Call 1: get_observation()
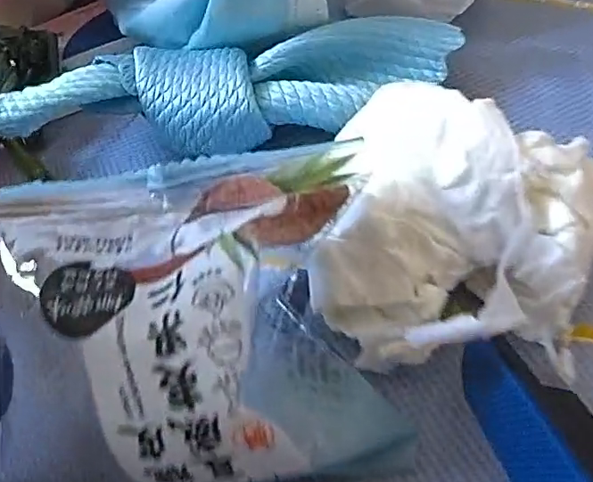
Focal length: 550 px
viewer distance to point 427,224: 0.107 meters
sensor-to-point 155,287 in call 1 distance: 0.091 meters
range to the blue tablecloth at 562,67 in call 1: 0.186 meters
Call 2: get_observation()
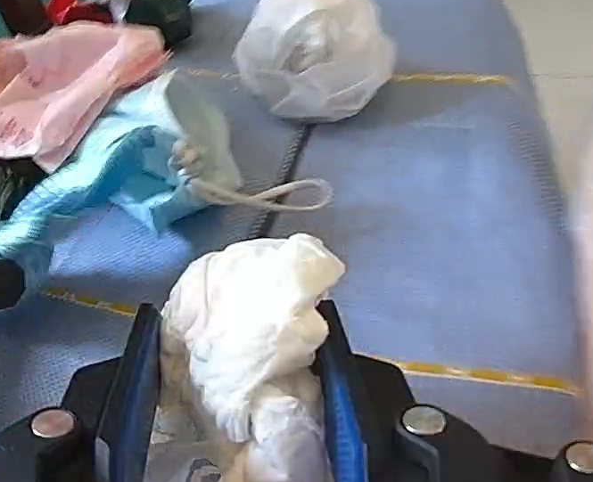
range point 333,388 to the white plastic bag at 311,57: 0.168 meters
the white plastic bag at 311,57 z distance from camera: 0.229 meters
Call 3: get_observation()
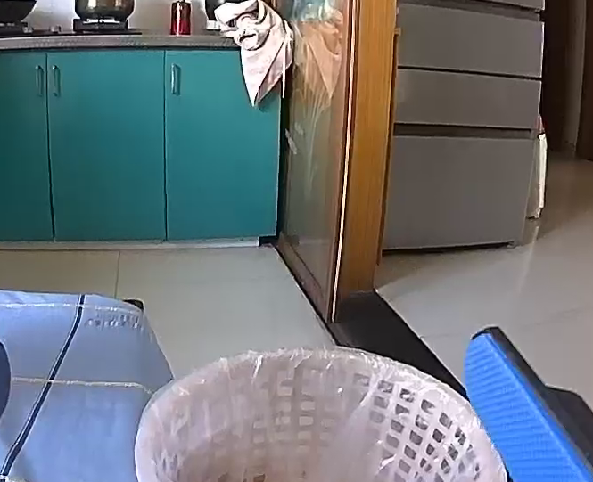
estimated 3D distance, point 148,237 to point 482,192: 1.304 meters
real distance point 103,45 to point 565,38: 4.469 meters
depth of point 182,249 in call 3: 2.012 meters
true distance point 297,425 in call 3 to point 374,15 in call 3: 1.272 meters
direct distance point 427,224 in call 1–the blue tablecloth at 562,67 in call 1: 0.126 meters
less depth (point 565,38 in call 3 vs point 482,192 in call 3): point 482,192 in call 3
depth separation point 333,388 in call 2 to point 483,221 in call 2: 0.110 meters
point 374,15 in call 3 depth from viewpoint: 1.468 meters
